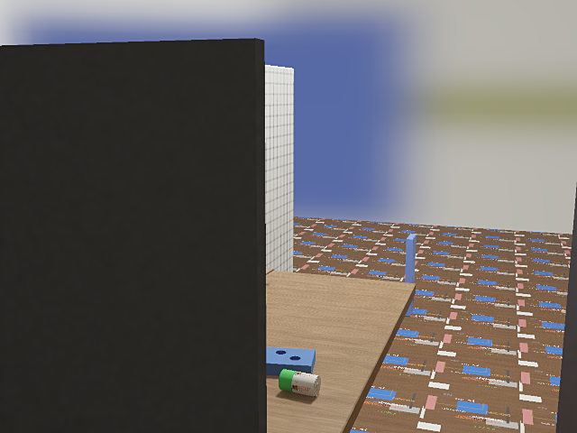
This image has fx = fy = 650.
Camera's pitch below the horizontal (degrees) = 11
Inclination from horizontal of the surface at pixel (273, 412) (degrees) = 0
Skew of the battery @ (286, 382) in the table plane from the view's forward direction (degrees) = 66
